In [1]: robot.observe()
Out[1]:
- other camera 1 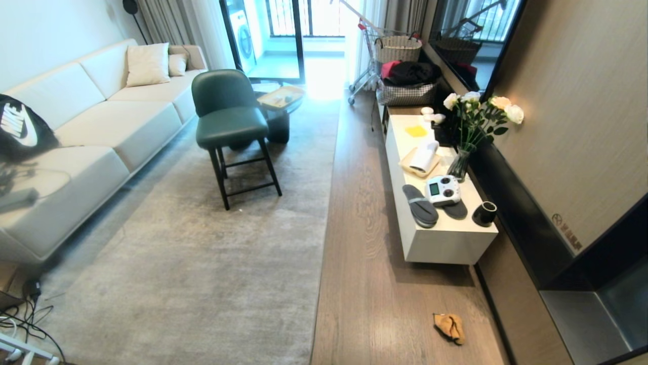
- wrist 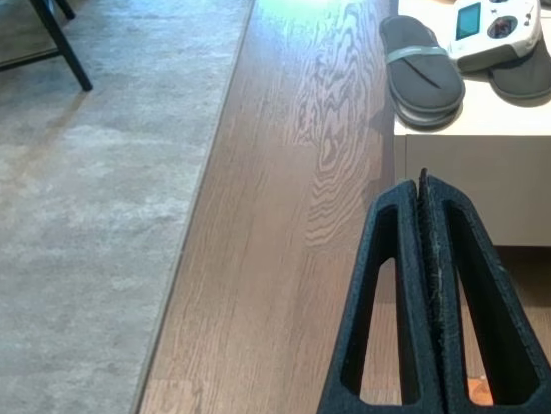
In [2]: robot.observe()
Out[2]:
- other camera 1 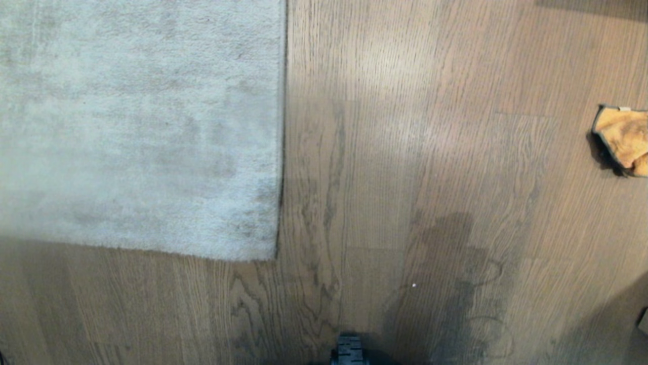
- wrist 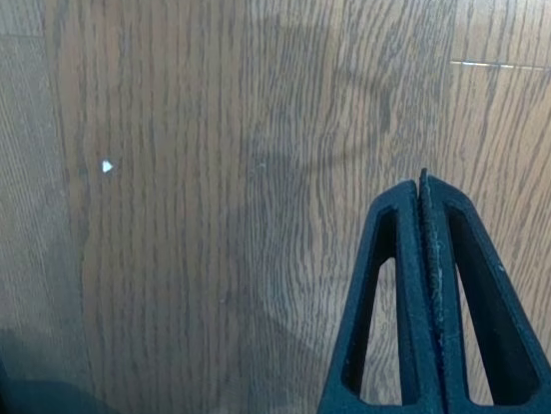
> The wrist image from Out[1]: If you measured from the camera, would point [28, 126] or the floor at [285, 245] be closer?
The floor at [285, 245].
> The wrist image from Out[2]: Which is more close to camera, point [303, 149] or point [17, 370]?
Point [303, 149].
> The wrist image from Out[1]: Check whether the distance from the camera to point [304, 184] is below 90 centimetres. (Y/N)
N.
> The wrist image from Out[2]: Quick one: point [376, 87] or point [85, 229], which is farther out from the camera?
Point [85, 229].
